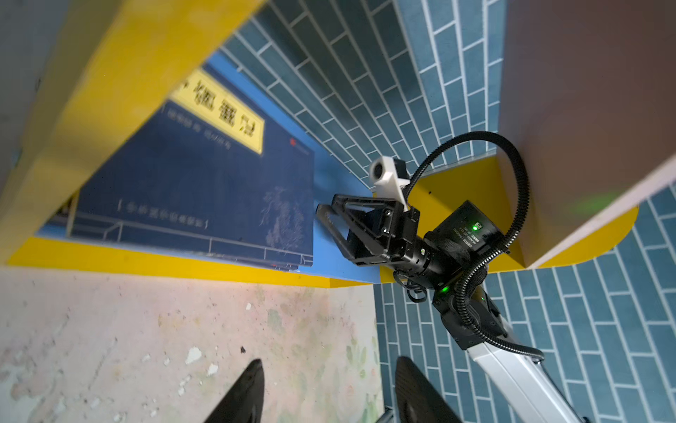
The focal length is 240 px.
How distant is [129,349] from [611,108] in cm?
41.3

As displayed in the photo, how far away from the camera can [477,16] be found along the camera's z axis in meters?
0.404

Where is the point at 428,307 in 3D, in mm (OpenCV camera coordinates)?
(331, 238, 785)

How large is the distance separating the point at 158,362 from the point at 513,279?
2.724 feet

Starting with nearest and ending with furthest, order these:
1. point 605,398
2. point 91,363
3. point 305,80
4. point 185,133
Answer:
1. point 185,133
2. point 91,363
3. point 305,80
4. point 605,398

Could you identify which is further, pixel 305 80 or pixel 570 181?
pixel 305 80

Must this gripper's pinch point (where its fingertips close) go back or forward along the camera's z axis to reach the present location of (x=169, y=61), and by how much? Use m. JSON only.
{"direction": "back", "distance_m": 0.052}

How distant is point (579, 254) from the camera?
34.9 cm

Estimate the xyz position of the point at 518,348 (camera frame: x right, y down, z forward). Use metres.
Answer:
(0.212, 0.121, 0.263)

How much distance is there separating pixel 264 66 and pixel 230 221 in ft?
1.361

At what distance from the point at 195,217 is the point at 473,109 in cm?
68.7

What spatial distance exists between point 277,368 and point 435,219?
1.300 ft

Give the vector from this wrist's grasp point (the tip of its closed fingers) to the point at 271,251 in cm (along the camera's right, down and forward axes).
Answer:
(-5.0, -3.4, 11.3)

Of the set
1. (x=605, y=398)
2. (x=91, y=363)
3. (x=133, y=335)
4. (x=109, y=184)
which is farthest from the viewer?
(x=605, y=398)

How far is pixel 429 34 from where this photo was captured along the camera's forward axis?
1.400 feet

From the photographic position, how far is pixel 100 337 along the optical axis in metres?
0.240

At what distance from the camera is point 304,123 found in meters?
0.611

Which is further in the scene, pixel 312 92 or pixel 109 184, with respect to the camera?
pixel 312 92

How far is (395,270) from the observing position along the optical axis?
0.953 ft

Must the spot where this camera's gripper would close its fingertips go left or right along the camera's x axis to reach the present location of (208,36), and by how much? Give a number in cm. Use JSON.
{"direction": "left", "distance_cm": 1.9}

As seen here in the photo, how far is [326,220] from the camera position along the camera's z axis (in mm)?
276

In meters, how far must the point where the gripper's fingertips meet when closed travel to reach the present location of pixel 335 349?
0.533

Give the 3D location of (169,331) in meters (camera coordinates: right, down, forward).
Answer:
(-0.196, 0.115, 0.292)

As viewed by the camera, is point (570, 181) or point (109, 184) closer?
point (109, 184)

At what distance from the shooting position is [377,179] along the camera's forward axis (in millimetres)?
317

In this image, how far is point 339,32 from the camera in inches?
16.41

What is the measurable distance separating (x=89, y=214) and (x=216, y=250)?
67 millimetres
